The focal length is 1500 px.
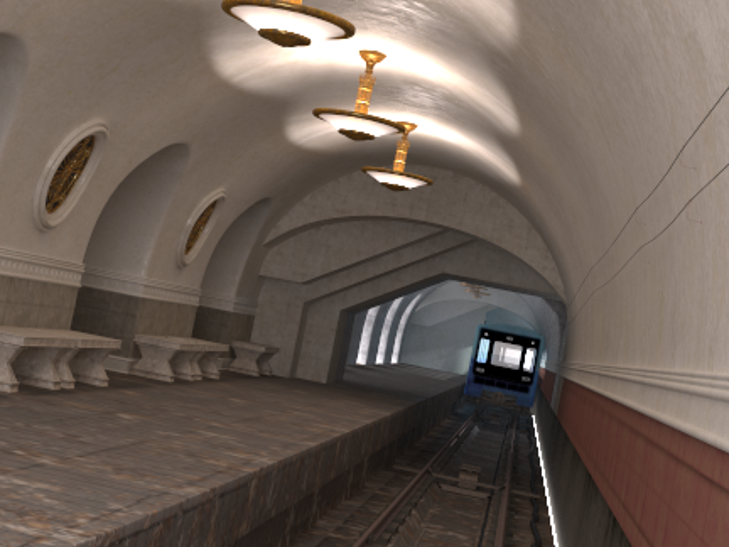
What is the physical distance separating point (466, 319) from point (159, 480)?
54116 mm

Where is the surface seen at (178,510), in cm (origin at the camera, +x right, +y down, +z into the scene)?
(-104, 131, 840)

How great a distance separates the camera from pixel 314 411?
18881 mm

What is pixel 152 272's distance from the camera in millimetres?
19292

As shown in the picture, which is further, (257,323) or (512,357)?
(512,357)

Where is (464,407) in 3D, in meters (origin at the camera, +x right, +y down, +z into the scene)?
(3.68, 4.89, 55.29)

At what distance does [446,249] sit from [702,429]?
69.2 feet

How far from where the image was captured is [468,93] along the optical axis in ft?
53.0

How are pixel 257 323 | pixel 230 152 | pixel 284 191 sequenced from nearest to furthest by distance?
pixel 230 152 → pixel 284 191 → pixel 257 323

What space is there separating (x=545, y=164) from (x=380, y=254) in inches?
411

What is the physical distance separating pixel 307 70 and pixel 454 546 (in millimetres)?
5782

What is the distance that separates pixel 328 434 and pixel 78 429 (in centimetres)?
466

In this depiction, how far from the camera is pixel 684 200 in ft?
22.9

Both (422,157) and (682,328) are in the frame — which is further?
(422,157)

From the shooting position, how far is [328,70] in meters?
16.9

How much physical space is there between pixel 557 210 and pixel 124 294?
555 cm

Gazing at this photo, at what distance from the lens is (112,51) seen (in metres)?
13.3

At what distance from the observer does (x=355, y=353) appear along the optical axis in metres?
44.5

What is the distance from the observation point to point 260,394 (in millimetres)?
20232

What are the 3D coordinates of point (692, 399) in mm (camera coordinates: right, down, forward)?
(1361, 518, 6259)

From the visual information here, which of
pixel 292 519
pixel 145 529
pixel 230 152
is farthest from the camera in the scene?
pixel 230 152

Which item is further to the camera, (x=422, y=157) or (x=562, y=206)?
(x=422, y=157)

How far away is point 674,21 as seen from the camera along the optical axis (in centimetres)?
603
